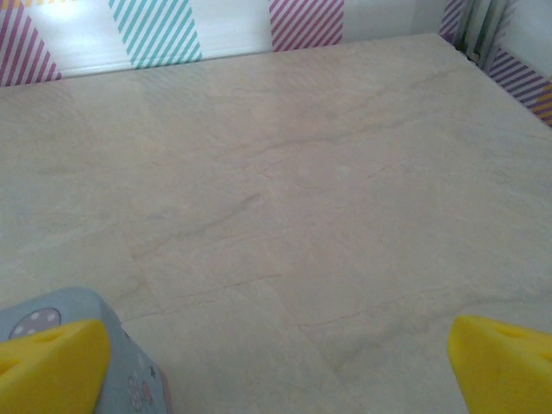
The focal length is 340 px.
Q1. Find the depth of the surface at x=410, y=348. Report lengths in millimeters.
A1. The surface at x=410, y=348 sits 166 mm from the camera.

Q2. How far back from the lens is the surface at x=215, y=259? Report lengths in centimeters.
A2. The surface at x=215, y=259 sits 21.1 cm from the camera.

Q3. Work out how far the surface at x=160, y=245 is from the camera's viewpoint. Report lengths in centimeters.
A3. The surface at x=160, y=245 lies at roughly 22.2 cm from the camera.

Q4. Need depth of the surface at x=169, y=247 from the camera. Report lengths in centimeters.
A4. Relative to the camera, the surface at x=169, y=247 sits at a depth of 22.0 cm.

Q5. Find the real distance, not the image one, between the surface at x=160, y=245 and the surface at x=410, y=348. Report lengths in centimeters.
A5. The vector from the surface at x=160, y=245 to the surface at x=410, y=348 has a length of 15.8 cm.

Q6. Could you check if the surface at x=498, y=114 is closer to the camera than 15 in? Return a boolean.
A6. true

